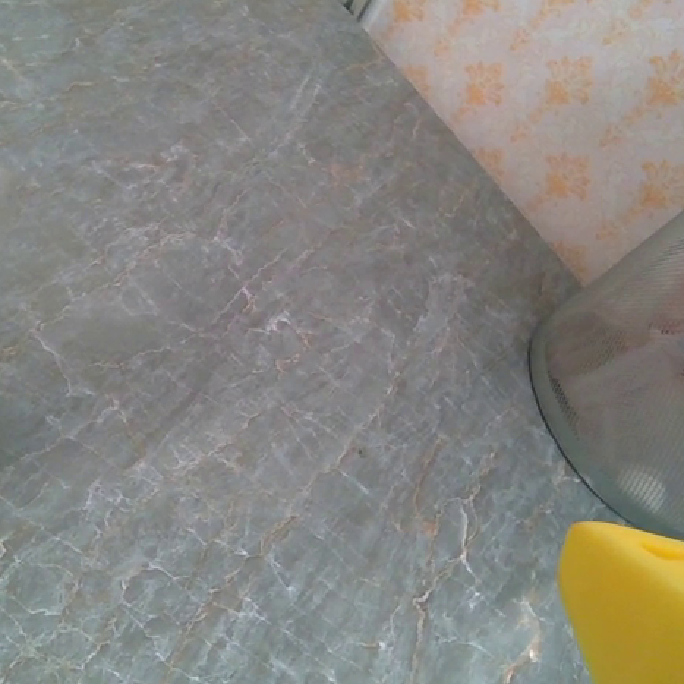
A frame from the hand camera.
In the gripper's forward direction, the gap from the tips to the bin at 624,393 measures 28.0 cm.
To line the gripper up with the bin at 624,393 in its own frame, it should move 24.8 cm to the right and 14.1 cm down.
